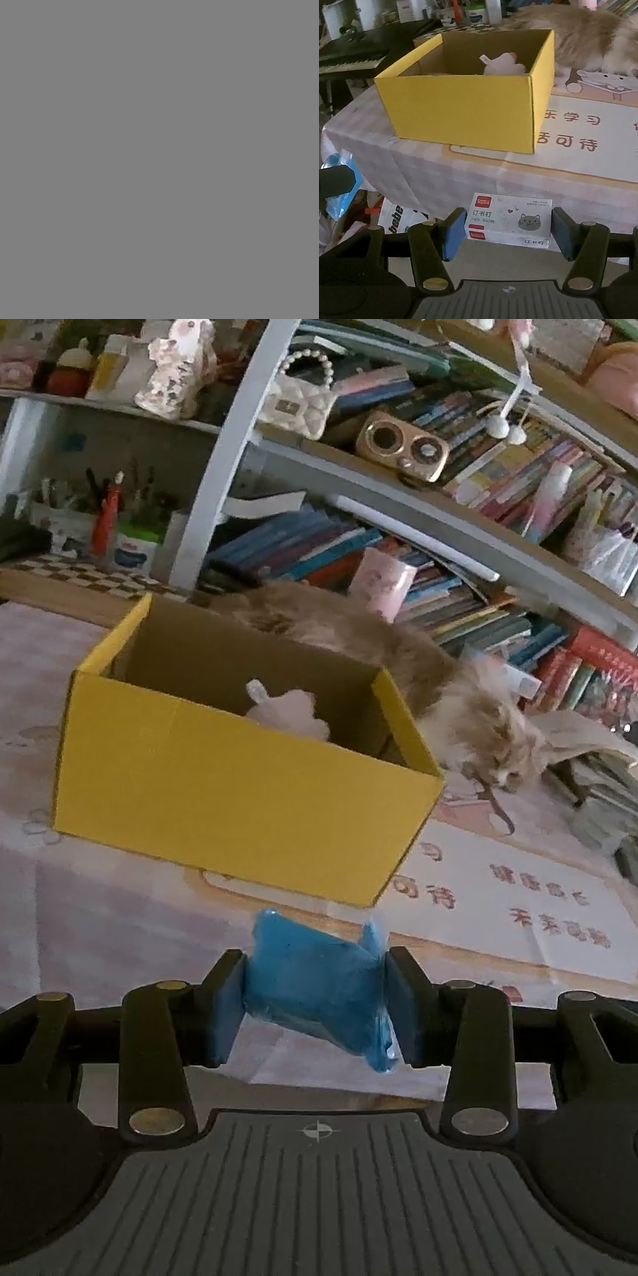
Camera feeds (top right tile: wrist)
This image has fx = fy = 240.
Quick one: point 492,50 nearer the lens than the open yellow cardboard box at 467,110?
no
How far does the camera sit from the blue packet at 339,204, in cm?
Its depth is about 14.4 cm.
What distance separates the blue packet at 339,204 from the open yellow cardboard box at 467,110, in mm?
Somewhere around 210 mm.
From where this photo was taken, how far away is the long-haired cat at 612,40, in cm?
The depth is 45.8 cm.
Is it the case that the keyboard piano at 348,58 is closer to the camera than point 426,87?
no
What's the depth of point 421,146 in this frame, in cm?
Roughly 38.7 cm.
